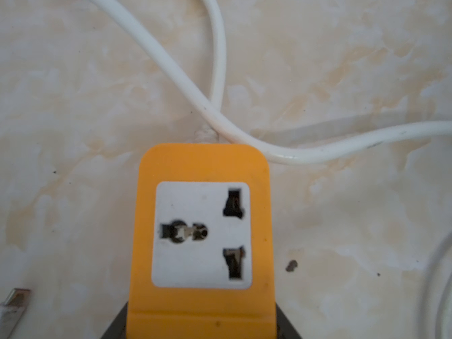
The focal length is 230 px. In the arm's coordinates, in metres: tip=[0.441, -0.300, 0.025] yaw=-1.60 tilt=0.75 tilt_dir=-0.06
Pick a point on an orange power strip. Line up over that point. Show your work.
Orange power strip: pixel (202, 230)
Spot straight below the gripper: (201, 310)
Error right in the image ≈ -0.001 m
Error up in the image ≈ 0.029 m
Image right, in the arm's axes = (cos(yaw), sin(yaw)) = (cos(-1.60), sin(-1.60)) = (-0.029, -1.000)
Image up, in the arm's axes = (-sin(yaw), cos(yaw)) = (1.000, -0.029)
Move = error right * image right + error up * image up = -0.001 * (-0.029, -1.000) + 0.029 * (1.000, -0.029) = (0.029, 0.000) m
Target = tip + move = (0.441, -0.300) + (0.029, 0.000) = (0.470, -0.300) m
Length of the move = sqrt(0.029^2 + 0.000^2) = 0.029 m
Already lined up (within 0.02 m)? 0.029 >= 0.02, so no
